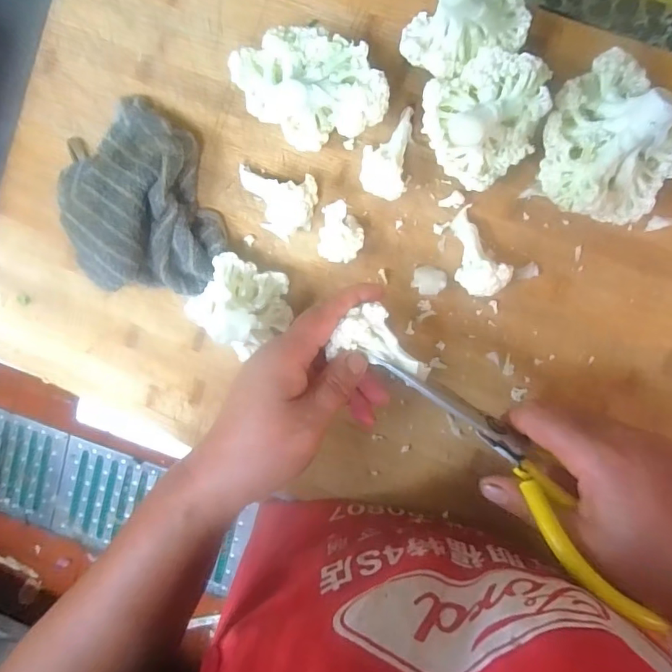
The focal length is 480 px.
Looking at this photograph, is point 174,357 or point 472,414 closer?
point 472,414

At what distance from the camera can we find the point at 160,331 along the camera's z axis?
389 mm

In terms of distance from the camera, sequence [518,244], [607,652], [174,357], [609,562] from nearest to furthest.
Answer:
[607,652], [609,562], [518,244], [174,357]

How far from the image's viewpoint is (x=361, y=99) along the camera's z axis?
0.29 metres

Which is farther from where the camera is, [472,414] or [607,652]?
[472,414]

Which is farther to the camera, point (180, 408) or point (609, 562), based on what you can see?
point (180, 408)

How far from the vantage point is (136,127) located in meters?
0.35

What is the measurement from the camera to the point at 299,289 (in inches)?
14.48

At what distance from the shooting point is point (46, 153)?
386 mm

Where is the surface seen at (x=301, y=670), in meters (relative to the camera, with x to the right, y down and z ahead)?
(-0.014, 0.135, 0.202)

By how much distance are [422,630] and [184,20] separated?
42.3 centimetres

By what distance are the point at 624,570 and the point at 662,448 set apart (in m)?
0.07

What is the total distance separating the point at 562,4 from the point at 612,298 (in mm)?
209

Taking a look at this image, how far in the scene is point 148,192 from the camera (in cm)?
34.1

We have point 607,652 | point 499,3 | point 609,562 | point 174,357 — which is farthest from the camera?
point 174,357

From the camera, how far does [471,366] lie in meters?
0.36

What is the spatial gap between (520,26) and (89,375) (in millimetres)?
414

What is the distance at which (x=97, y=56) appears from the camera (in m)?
0.38

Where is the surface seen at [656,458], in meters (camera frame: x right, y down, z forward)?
(0.171, 0.065, 0.259)

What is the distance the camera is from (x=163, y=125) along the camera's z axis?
1.154 feet

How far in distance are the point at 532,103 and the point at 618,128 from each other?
50 millimetres

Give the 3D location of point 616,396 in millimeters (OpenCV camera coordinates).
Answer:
(198, 42, 342)

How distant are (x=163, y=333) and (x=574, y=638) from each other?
12.90 inches
